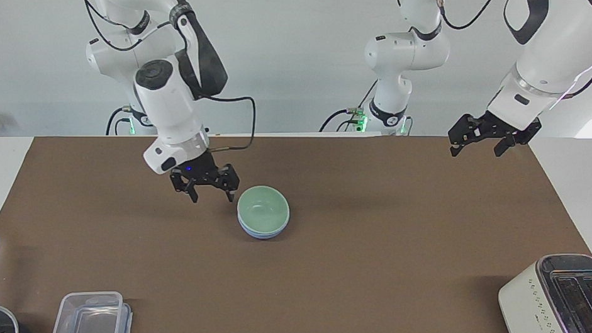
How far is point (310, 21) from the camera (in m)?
1.585
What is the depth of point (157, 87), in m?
0.650
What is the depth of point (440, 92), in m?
1.906
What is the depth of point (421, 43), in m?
1.102
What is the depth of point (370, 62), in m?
1.144
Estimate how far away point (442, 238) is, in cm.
103.4
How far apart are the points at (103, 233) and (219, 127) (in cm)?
113.5
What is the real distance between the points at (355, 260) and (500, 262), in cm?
37.7
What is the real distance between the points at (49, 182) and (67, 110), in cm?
93.9
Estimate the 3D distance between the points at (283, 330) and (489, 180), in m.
0.776
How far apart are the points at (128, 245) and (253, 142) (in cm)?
50.0
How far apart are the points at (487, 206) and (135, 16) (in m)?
1.105
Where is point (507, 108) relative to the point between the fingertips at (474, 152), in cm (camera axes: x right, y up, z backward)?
-5.5, 3.7, 19.7
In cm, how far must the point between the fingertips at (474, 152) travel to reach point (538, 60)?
25.1
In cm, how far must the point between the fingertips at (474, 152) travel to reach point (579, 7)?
32.6
